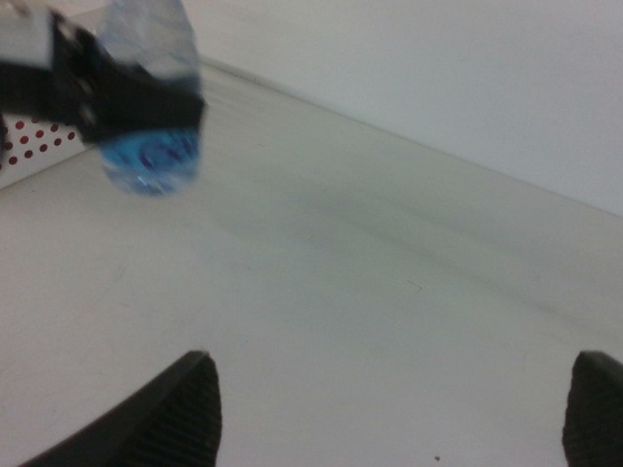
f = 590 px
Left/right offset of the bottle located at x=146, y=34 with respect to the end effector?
Left 13.9 centimeters.

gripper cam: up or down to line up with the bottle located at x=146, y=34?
Up.

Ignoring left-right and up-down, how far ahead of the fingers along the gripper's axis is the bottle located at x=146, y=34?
27.0 centimeters.

